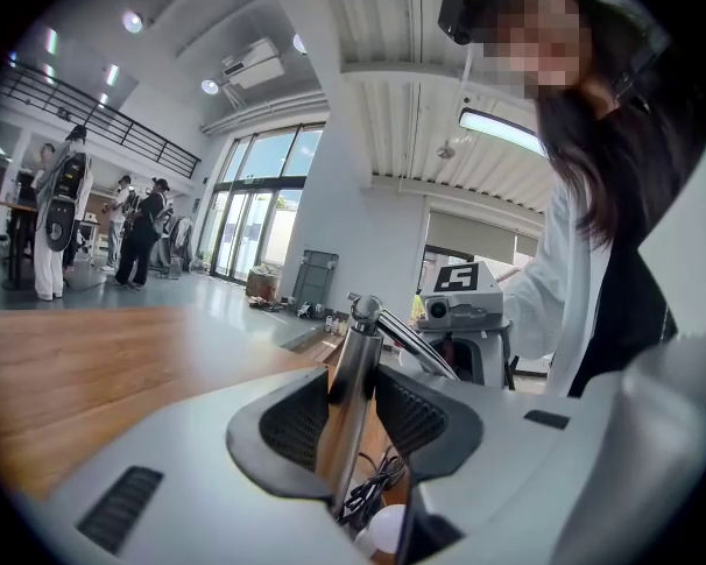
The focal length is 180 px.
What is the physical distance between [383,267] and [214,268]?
442.5cm

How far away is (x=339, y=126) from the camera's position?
5.242ft

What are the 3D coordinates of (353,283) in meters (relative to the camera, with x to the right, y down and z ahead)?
(0.010, 0.020, 2.961)

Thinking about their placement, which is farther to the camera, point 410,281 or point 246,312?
point 410,281

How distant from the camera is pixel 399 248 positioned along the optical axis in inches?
112.79

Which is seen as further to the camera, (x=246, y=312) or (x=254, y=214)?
(x=254, y=214)

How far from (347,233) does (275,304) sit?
5.698 ft

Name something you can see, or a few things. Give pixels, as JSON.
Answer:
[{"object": "post", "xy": [353, 364]}]

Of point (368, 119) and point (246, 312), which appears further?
point (246, 312)

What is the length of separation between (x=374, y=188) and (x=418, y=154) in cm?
103.5

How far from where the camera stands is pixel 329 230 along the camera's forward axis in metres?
3.089

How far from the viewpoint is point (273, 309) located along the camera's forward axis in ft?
8.542

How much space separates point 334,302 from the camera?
9.825 feet

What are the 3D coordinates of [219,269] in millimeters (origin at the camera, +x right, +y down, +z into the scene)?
(-3574, -346, 4045)

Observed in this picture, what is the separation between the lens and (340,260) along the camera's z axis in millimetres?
3023

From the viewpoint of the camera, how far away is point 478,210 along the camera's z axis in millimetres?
2620

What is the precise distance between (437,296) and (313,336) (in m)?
2.264

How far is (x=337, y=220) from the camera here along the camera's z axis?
306.9cm
